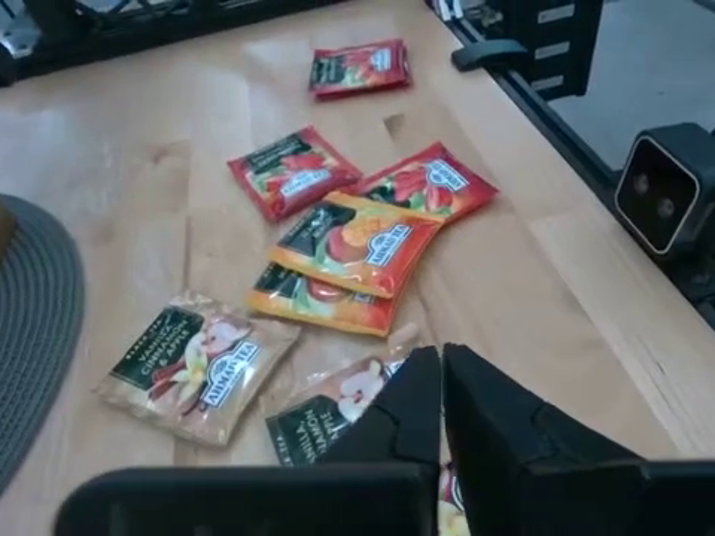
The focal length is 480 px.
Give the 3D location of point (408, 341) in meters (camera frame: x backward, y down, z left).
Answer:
(-0.213, 0.033, -0.023)

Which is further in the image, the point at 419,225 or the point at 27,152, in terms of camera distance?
the point at 27,152

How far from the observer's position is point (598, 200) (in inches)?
9.83

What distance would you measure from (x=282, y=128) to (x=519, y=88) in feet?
0.57

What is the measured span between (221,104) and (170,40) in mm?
175

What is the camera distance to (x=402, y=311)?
225 mm

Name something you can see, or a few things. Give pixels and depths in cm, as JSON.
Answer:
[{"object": "cream sachet", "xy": [334, 420], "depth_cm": 18.9}]

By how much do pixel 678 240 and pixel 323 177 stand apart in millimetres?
193

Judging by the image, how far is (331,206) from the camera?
10.87 inches

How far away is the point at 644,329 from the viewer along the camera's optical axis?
19.4 cm

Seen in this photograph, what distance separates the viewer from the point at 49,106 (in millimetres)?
455

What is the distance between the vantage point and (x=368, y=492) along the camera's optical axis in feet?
0.12

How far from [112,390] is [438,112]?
261 mm

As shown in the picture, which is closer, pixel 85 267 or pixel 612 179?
pixel 612 179

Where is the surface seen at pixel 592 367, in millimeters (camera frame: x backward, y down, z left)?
(-188, 40, -95)

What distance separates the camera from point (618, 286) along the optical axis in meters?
0.21

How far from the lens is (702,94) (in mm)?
1529

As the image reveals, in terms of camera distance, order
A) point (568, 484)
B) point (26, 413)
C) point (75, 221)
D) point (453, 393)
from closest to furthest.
1. point (568, 484)
2. point (453, 393)
3. point (26, 413)
4. point (75, 221)
